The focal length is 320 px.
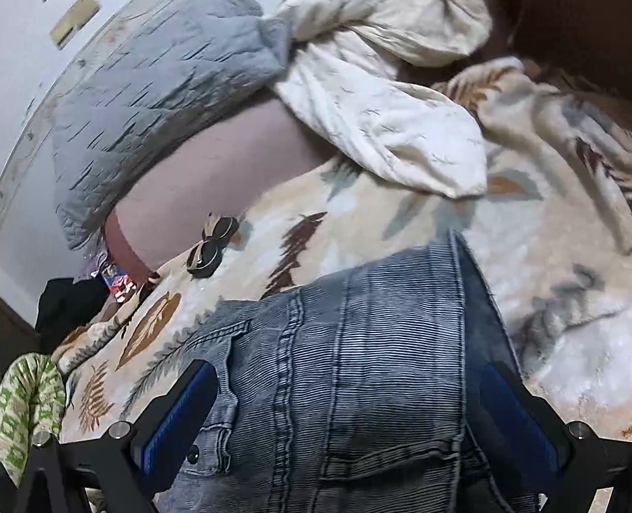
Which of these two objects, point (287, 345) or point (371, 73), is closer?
point (287, 345)

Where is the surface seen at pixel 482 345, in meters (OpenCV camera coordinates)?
(0.093, 0.050, 0.155)

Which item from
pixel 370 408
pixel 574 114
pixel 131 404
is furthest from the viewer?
pixel 131 404

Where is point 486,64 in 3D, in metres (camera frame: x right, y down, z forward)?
(0.212, -0.254, 0.309)

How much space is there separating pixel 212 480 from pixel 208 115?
52.6cm

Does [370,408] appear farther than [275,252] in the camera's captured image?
No

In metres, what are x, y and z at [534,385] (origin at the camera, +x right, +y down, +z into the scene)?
(0.118, 0.070, 0.131)

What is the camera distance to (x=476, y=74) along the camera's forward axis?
1.061 feet

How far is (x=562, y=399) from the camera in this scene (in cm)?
11.4

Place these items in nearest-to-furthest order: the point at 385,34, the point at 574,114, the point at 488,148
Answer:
the point at 574,114 < the point at 488,148 < the point at 385,34

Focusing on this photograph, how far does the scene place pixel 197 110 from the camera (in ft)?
1.559

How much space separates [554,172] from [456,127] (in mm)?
123

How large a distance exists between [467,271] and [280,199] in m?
0.334

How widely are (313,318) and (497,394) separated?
0.120 meters

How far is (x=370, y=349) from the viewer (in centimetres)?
15.4

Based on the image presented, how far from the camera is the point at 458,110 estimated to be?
0.312m

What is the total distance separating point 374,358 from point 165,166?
0.547 m

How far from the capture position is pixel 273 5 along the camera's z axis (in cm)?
45.2

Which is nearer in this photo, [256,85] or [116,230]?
[256,85]

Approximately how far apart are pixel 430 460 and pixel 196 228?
1.790ft

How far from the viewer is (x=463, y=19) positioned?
356mm

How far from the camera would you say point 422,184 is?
0.293 metres

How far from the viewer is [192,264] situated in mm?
420
